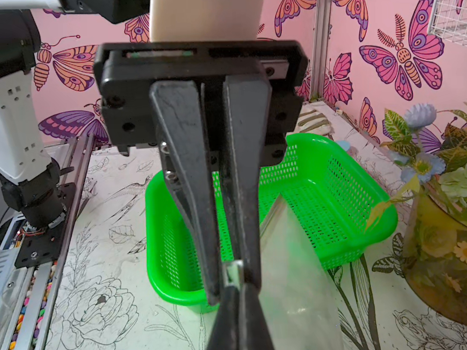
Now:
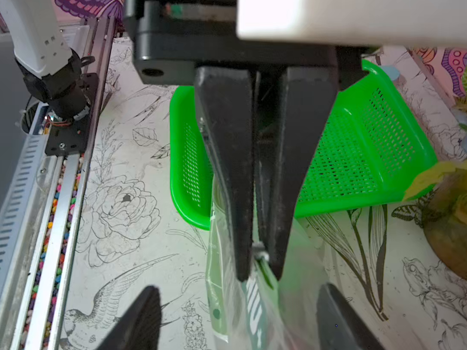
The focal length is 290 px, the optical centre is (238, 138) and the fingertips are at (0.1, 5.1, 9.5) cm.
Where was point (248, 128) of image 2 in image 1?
[200, 130]
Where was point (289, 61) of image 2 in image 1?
[226, 72]
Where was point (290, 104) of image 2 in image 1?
[231, 101]
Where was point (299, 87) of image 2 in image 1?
[237, 87]
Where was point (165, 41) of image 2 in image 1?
[125, 70]
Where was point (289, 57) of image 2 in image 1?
[225, 70]
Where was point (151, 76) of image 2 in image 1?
[115, 108]
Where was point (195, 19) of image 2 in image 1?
[148, 56]
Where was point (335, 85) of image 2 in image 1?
[268, 87]
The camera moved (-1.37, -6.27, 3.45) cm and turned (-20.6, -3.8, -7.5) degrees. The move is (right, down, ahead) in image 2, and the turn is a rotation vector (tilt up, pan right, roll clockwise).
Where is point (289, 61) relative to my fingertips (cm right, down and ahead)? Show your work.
In image 1: (226, 72)
Lens distortion: small
With the camera's turn undone = (226, 72) rotated by (20.6, 3.8, 7.5) degrees = (263, -53)
Disparity in y = -53 - 61 = -114 px
Pixels from centre = -53 - 138 = -191 px
Depth = (focal length * move down - pixels from centre * move ahead) / disparity = (290 * (-6.27) - (-191) * 3.45) / (-114) = (-1818.3 - (-658.95)) / (-114) = -1159.35 / (-114) = 10.2 cm
Right of the camera ~ 1.8 cm
Down from the camera ~ -2.5 cm
Offset = (right, down, depth) - fingertips = (1.8, -2.5, 10.2) - (0.1, 5.1, 9.5) = (1.7, -7.6, 0.7) cm
Is that point where the fingertips would close? no
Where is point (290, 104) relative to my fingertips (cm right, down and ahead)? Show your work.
In image 1: (231, 101)
Lens distortion: small
With the camera's turn undone = (231, 101) rotated by (20.6, 3.8, 7.5) degrees = (264, -15)
Disparity in y = -15 - 104 = -119 px
Pixels from centre = -15 - 138 = -153 px
Depth = (focal length * move down - pixels from centre * move ahead) / disparity = (290 * (-6.27) - (-153) * 3.45) / (-119) = (-1818.3 - (-527.85)) / (-119) = -1290.45 / (-119) = 10.8 cm
Right of the camera = (x - centre x) * depth / focal length = (290 - 238) * 10.8 / 290 = 1.9 cm
Down from the camera = (y - centre y) * depth / focal length = (104 - 138) * 10.8 / 290 = -1.3 cm
Offset = (right, down, depth) - fingertips = (1.9, -1.3, 10.8) - (0.1, 5.1, 9.5) = (1.8, -6.4, 1.3) cm
Is that point where the fingertips would close? no
